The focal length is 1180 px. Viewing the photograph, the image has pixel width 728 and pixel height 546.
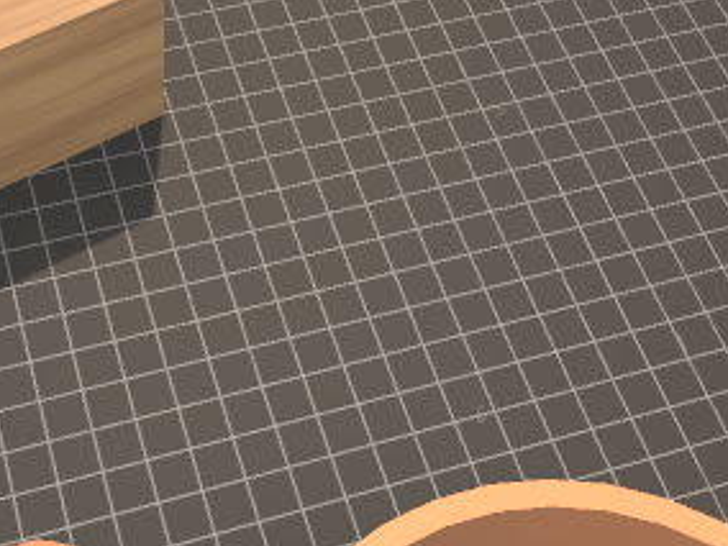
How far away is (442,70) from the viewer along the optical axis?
0.268 m

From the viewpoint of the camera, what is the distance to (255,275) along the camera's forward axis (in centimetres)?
23.6

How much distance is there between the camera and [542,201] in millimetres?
255

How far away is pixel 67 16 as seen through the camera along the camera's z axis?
0.680ft

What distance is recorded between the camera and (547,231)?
25.2 centimetres

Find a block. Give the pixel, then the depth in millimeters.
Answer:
[21, 11], 206 millimeters

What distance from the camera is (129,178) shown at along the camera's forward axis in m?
0.243

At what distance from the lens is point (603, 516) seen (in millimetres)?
133
